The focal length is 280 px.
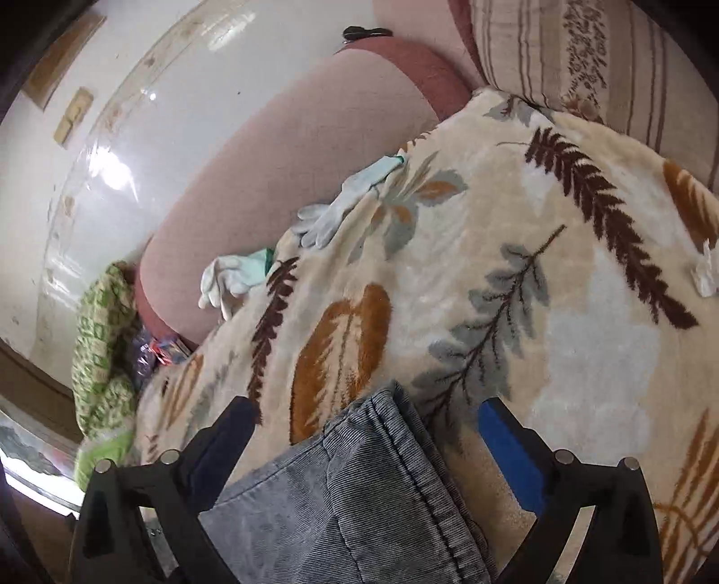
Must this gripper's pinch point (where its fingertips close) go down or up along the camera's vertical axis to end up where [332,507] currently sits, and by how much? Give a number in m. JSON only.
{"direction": "down", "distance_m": 0.075}

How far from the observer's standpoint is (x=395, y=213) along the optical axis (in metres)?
0.28

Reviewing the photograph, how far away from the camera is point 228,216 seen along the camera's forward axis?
1.266 feet

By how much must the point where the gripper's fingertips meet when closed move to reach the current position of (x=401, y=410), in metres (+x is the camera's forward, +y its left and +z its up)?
(0.028, -0.021, -0.019)

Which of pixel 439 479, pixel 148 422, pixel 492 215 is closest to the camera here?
pixel 439 479

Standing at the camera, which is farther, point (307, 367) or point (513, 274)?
point (307, 367)

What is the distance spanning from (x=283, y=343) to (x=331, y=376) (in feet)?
0.27

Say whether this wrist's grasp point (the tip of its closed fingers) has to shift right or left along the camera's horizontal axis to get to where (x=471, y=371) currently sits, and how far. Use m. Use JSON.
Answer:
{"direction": "right", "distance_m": 0.065}

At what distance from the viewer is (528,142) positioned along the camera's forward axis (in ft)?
0.69

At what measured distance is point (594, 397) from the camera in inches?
4.08

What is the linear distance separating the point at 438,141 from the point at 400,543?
0.42 meters

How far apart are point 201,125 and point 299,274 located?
20.87 inches

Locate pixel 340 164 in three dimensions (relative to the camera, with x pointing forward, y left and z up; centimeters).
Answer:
(37.0, 3.6, 23.0)

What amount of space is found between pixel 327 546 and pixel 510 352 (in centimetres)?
15.8

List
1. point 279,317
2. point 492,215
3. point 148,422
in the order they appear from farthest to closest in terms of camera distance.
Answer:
point 148,422, point 279,317, point 492,215

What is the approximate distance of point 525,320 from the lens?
0.15m

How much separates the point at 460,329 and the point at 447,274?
0.05m

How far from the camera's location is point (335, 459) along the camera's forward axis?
164mm

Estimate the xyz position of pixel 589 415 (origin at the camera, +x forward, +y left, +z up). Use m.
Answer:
(0.101, -0.117, -0.051)

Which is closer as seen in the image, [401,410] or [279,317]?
[401,410]

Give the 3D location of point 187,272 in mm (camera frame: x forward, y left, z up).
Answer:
(415, 316, 79)

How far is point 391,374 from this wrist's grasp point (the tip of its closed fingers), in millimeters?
64

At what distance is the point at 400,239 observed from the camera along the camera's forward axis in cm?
25.6

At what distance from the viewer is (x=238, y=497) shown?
0.20m

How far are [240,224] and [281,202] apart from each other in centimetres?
7.5

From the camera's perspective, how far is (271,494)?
18.8cm
